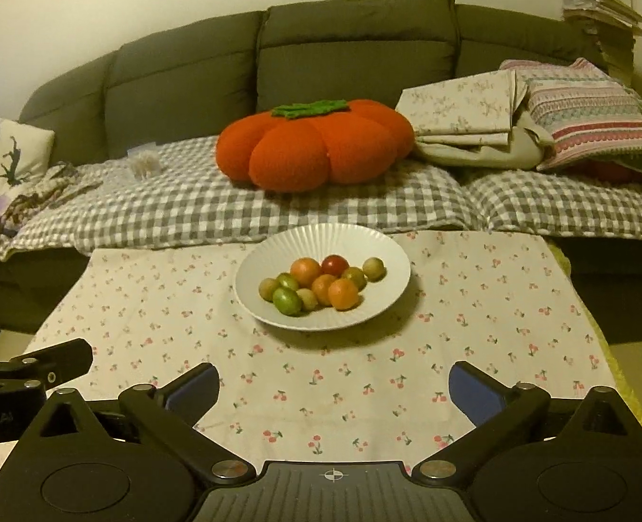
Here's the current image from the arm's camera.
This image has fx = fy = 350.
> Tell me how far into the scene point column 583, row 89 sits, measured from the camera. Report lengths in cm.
About 53.9 centimetres.
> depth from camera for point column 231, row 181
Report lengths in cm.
Looks like 62.7 centimetres.
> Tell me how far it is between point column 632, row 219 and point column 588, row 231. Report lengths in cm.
My estimate is 12.6 centimetres.
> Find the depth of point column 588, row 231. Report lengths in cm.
49.1 centimetres from the camera.
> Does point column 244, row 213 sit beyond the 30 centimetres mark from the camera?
Yes
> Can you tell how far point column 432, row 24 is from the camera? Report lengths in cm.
That's 82.1 centimetres.
